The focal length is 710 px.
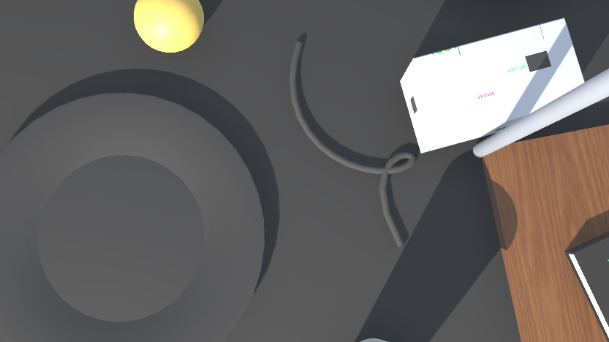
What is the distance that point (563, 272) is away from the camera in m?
0.578

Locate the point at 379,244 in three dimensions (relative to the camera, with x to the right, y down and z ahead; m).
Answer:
(0.063, 0.061, 0.598)

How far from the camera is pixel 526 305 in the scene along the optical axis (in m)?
0.576

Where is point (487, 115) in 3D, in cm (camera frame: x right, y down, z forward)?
(13.5, -4.1, 52.7)

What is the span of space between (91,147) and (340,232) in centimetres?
22.0

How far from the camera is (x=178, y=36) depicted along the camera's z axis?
571mm

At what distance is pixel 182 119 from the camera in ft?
1.952

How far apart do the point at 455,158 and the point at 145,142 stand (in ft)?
0.858

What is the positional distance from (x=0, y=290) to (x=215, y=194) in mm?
190

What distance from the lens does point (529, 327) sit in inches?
22.61

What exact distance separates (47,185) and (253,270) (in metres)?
0.187

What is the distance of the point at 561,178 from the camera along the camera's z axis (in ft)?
1.922

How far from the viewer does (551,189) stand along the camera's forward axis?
1.919ft

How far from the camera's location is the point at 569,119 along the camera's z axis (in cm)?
60.7

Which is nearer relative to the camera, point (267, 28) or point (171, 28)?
point (171, 28)

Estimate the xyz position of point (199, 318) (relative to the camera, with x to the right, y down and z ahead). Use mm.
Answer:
(-85, 120, 582)

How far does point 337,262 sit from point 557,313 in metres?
0.182

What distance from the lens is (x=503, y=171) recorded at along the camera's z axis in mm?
587

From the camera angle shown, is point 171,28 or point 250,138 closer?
point 171,28

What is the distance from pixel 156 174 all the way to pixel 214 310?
12.4 centimetres
